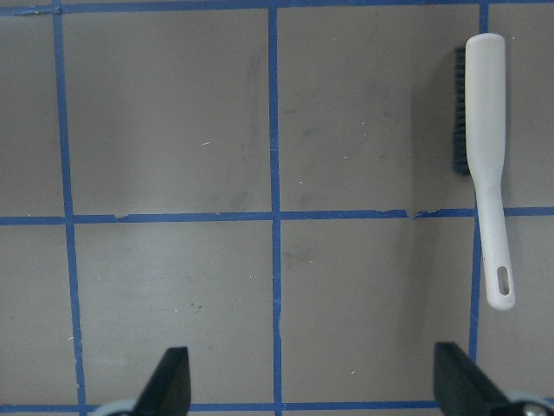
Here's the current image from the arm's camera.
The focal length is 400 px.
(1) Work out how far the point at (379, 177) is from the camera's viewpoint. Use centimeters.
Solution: 46.4 centimetres
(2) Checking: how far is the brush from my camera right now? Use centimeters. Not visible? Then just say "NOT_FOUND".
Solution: 40.7 centimetres
